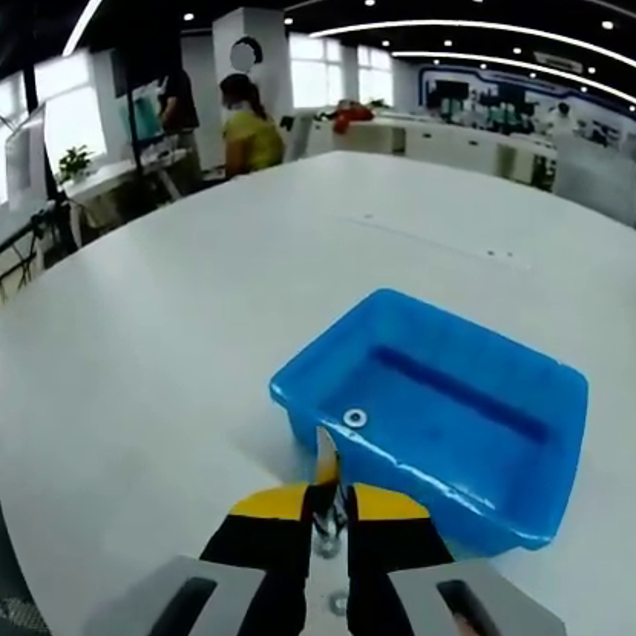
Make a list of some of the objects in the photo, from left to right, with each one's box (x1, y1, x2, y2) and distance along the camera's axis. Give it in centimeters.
- green potted plant: [58, 146, 90, 182]; 189.5 cm
- blue plastic bin: [270, 290, 588, 556]; 19.8 cm

